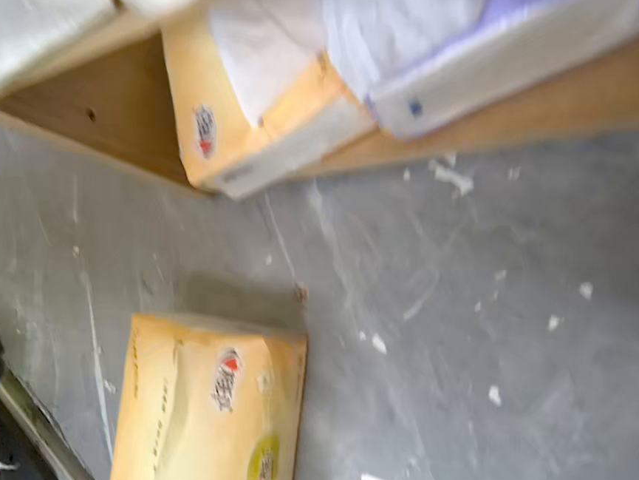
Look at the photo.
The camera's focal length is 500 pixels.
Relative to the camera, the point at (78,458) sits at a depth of 34.1 cm.
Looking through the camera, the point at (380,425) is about 26.6 cm away.
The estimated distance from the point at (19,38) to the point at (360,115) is 15.8 cm.
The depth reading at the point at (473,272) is 26.3 cm.
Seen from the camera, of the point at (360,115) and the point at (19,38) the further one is the point at (360,115).
